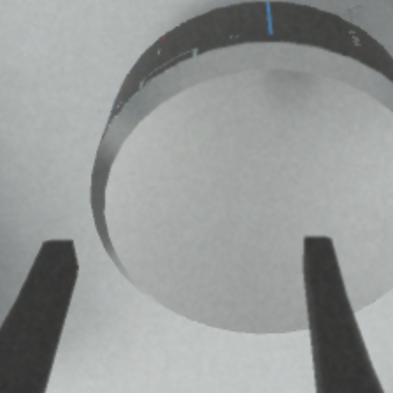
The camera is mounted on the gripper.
Q1. Report the depth value at the can near <263, 166>. Give it in cm.
A1. 14.6 cm.

Q2. The point at <262, 51> — depth (cm)?
A2. 13.3 cm.

Q3. What's nearer the camera in this picture, the point at <272, 190> or the point at <93, 336>?
A3. The point at <272, 190>.

Q4. For the log: distance between the point at <262, 51> and the point at <58, 39> (cm)?
A4. 6.1 cm.

Q5. Between the point at <379, 69> and the can near <263, 166>, how far is it (cm)?
A5. 3.3 cm.

Q6. For this image, is the camera closer to the point at <379, 69> or not, when compared with the point at <58, 39>? Return a boolean.
A6. True

